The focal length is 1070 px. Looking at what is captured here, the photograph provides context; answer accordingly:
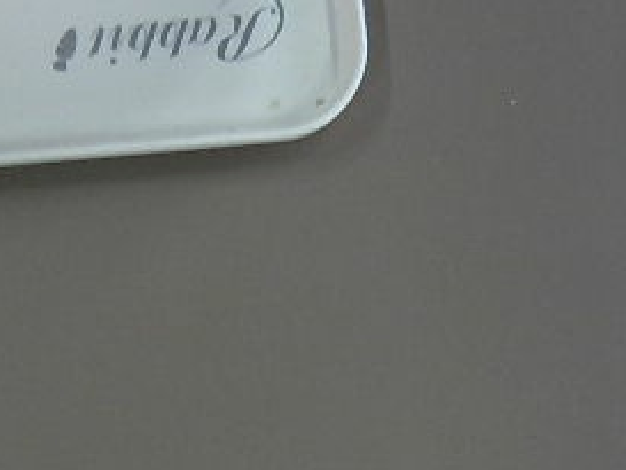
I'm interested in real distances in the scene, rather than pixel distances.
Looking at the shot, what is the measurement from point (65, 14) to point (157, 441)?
0.532 feet

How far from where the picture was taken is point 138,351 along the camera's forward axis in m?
0.39

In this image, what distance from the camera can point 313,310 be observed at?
1.279 ft

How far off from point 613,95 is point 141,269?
189 millimetres

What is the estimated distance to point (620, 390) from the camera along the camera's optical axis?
1.256 feet

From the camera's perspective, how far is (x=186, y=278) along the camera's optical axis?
0.39 metres

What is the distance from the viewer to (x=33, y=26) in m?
0.41

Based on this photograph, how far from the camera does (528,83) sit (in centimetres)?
40.9

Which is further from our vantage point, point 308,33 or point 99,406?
point 308,33

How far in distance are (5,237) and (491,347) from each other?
0.18 meters

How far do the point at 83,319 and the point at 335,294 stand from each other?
0.09 metres

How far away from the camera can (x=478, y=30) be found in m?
0.41

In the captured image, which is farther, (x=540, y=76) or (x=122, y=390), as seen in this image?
(x=540, y=76)

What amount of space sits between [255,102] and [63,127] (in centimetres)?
7.1

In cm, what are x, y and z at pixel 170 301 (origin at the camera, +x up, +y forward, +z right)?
(-2.4, 39.1, -5.2)

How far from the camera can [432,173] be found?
40.1cm

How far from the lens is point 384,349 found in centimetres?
38.6

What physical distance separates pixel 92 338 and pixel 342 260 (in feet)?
0.31

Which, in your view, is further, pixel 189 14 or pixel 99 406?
pixel 189 14

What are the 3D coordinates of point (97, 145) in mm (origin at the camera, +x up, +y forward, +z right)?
(32, 395, -78)

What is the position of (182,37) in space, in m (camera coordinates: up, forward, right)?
(0.073, 0.408, -0.048)
